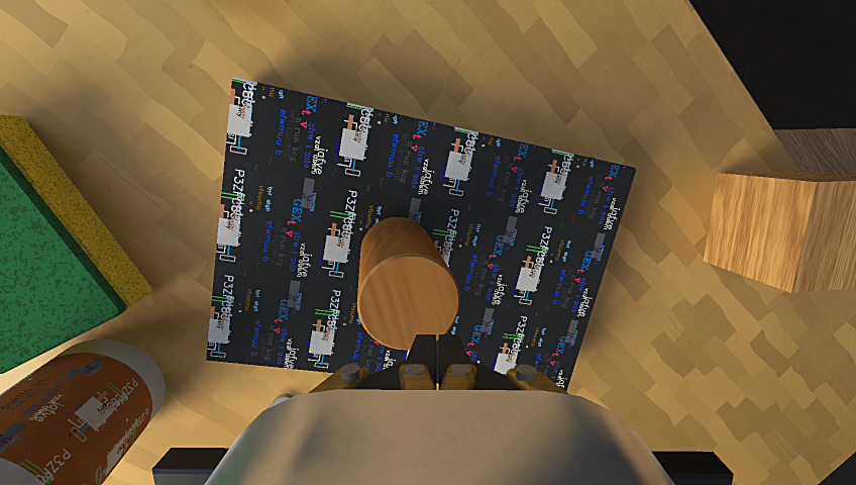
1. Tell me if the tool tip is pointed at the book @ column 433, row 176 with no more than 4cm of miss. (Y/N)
N
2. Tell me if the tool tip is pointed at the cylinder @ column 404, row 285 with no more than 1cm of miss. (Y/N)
N
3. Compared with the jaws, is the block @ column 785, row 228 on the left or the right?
right
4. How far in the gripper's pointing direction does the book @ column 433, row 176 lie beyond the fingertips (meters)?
0.097
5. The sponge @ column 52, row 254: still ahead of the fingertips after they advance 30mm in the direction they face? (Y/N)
Y
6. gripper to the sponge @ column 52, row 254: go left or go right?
left
